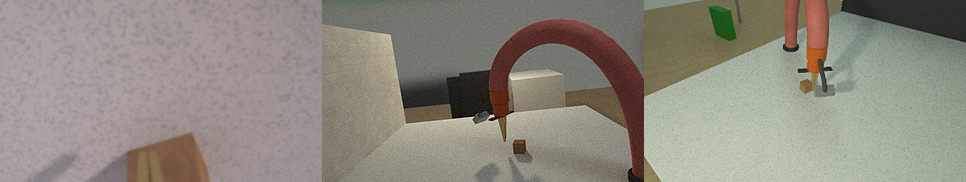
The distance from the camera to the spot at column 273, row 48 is 0.128 metres.
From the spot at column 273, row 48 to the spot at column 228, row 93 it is 0.031 metres.
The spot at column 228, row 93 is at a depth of 0.143 metres.
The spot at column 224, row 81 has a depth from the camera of 0.138 metres.
